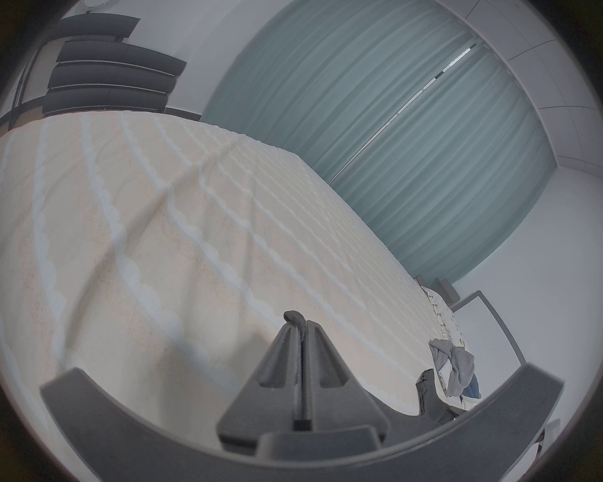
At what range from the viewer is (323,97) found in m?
1.130

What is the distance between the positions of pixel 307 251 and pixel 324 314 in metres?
0.121

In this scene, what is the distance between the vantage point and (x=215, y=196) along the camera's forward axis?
225 mm

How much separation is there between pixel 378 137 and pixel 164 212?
1519 millimetres

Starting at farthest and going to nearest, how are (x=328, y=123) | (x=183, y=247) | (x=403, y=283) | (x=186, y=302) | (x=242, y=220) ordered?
(x=328, y=123) → (x=403, y=283) → (x=242, y=220) → (x=183, y=247) → (x=186, y=302)

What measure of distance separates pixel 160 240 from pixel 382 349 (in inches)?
14.69

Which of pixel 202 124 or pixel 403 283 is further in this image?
pixel 403 283

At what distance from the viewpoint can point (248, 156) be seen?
0.428 metres

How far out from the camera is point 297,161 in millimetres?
884

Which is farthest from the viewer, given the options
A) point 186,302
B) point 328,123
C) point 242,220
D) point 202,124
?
point 328,123

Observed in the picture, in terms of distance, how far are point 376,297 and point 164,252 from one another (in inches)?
16.96

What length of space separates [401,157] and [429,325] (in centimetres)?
125.7

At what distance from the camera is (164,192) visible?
153mm

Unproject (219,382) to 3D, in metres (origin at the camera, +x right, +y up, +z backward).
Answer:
(-0.061, -0.106, -0.090)

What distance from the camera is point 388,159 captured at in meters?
1.178

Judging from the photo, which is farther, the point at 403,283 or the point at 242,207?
the point at 403,283

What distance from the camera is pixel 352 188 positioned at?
4.437 ft

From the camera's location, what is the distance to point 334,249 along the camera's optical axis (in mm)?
390

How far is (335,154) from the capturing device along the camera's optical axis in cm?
129.1

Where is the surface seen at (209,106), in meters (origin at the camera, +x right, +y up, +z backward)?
(-1.113, 1.649, -1.474)

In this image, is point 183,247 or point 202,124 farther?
point 202,124

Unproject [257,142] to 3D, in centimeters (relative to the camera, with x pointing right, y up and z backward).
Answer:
(-18.4, 41.8, -61.4)

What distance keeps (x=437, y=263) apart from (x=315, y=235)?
1717mm
